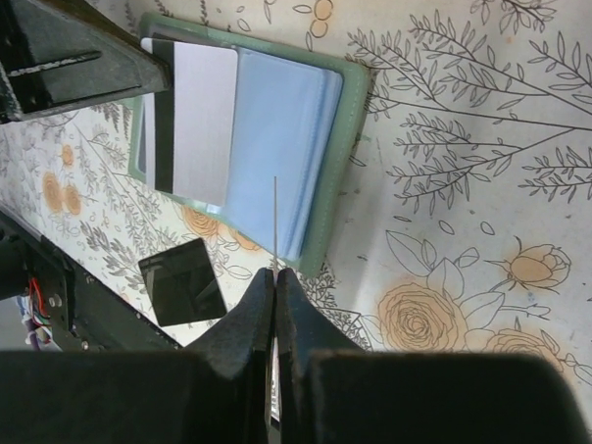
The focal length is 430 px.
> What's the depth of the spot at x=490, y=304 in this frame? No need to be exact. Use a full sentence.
The spot at x=490, y=304 is at a depth of 17 centimeters.
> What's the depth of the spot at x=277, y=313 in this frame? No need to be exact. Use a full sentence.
The spot at x=277, y=313 is at a depth of 10 centimeters.
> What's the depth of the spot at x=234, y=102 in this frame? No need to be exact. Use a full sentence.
The spot at x=234, y=102 is at a depth of 22 centimeters.
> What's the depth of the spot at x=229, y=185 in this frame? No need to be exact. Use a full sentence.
The spot at x=229, y=185 is at a depth of 23 centimeters.
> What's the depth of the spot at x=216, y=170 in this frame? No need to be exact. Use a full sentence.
The spot at x=216, y=170 is at a depth of 23 centimeters.
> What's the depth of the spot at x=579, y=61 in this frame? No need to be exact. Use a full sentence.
The spot at x=579, y=61 is at a depth of 14 centimeters.
